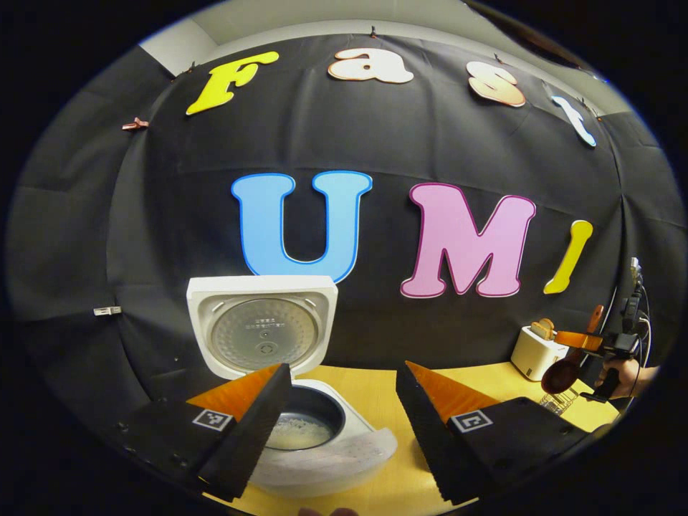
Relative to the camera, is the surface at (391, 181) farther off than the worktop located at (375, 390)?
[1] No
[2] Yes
1
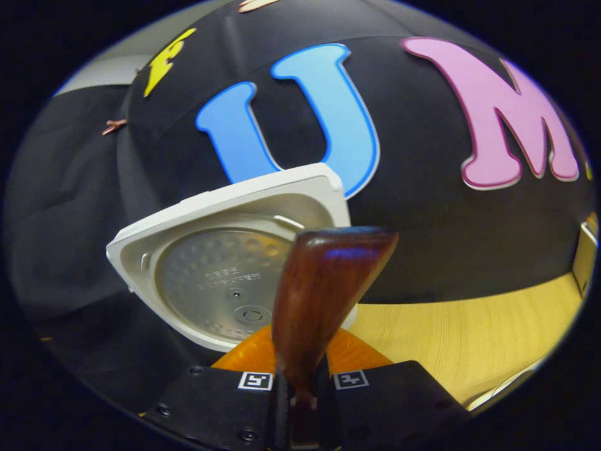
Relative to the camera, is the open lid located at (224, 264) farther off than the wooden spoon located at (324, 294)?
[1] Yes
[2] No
1
